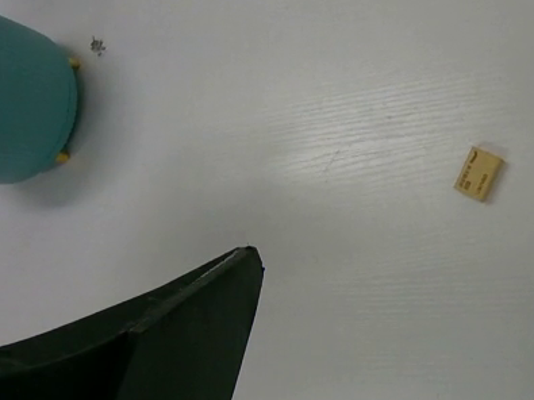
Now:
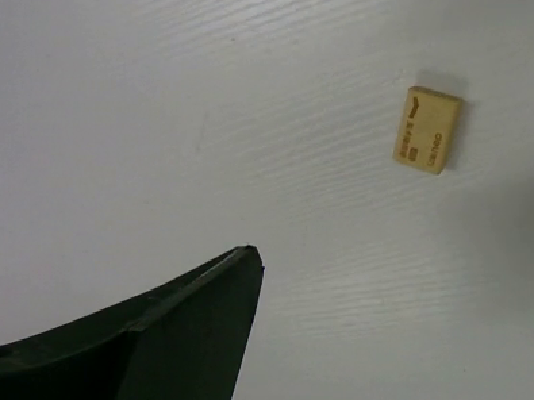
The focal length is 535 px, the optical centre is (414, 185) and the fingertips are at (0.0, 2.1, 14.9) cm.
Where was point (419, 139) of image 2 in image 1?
[473, 176]
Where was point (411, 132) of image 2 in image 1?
[469, 172]
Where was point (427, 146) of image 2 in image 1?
[477, 181]
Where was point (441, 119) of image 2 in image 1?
[489, 166]
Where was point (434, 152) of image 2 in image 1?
[481, 185]
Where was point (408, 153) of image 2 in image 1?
[465, 184]
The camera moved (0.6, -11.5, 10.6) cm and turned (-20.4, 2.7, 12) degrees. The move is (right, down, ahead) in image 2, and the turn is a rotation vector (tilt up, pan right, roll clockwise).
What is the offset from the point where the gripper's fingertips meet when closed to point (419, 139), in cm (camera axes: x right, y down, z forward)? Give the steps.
Match in image 1: (473, 176)
Lens distortion: small
Without the rotation = (473, 176) rotated by (20.4, -2.7, -12) degrees = (427, -33)
Disparity in y = -33 - 139 = -172 px
Pixels from centre = -33 - 185 = -218 px
Depth = (focal length * move down - pixels from centre * move ahead) / disparity = (535 * (-11.5) - (-218) * 10.6) / (-172) = (-6152.5 - (-2310.8)) / (-172) = -3841.7 / (-172) = 22.3 cm
Right of the camera = (x - centre x) * depth / focal length = (419 - 414) * 22.3 / 535 = 0.2 cm
Down from the camera = (y - centre y) * depth / focal length = (139 - 185) * 22.3 / 535 = -1.9 cm
Offset = (right, down, depth) - fingertips = (0.2, -1.9, 22.3) - (0.0, 2.1, 14.9) = (0.2, -4.0, 7.4) cm
Between the fingers? no
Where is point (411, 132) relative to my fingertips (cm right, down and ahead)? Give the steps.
Match in image 1: (469, 172)
Lens distortion: small
Without the rotation = (469, 172) rotated by (20.4, -2.7, -12) degrees = (422, -37)
Disparity in y = -37 - 132 = -169 px
Pixels from centre = -37 - 185 = -222 px
Depth = (focal length * move down - pixels from centre * move ahead) / disparity = (535 * (-11.5) - (-222) * 10.6) / (-169) = (-6152.5 - (-2353.2)) / (-169) = -3799.3 / (-169) = 22.5 cm
Right of the camera = (x - centre x) * depth / focal length = (411 - 414) * 22.5 / 535 = -0.1 cm
Down from the camera = (y - centre y) * depth / focal length = (132 - 185) * 22.5 / 535 = -2.2 cm
Offset = (right, down, depth) - fingertips = (-0.1, -2.2, 22.5) - (0.0, 2.1, 14.9) = (-0.1, -4.3, 7.6) cm
Between the fingers? no
